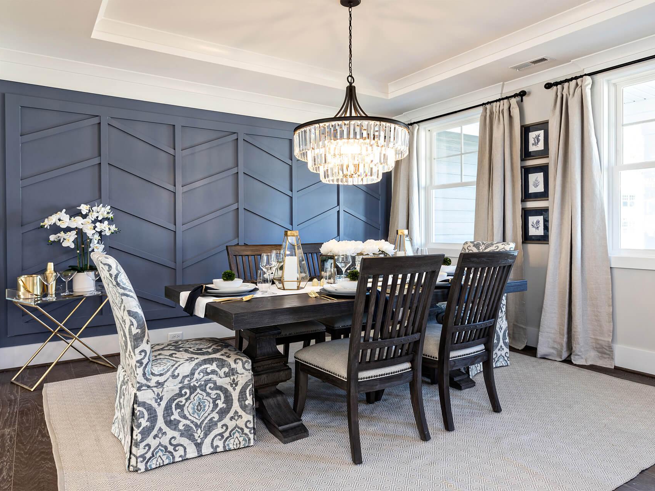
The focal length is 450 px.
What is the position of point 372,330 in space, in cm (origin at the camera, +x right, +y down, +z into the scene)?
(27, 52, 279)

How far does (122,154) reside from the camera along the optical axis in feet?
12.7

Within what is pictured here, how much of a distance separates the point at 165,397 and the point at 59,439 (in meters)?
0.75

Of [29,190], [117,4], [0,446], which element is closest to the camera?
[0,446]

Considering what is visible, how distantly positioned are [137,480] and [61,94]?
306 cm

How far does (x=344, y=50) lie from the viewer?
3.75m

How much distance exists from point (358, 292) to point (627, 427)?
1.69 m

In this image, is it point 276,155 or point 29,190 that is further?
point 276,155

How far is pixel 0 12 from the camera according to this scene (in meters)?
2.84

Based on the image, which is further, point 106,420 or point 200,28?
point 200,28

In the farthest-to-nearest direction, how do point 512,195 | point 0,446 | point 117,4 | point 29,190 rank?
1. point 512,195
2. point 29,190
3. point 117,4
4. point 0,446

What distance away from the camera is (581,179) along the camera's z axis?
3.58 metres

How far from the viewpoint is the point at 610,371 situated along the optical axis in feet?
11.1

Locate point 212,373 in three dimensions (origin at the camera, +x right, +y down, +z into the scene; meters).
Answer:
(-0.54, 0.60, 2.11)

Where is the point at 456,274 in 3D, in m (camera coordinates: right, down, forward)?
(0.65, 0.15, 2.29)

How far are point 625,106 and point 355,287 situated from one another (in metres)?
2.74

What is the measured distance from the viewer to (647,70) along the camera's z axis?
3355mm

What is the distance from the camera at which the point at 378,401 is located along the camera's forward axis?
9.15 ft

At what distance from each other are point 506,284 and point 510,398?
77 cm

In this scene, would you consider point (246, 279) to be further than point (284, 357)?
Yes

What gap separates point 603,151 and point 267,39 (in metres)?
2.76

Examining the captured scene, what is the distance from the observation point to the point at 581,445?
2202 millimetres

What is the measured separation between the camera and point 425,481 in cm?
189
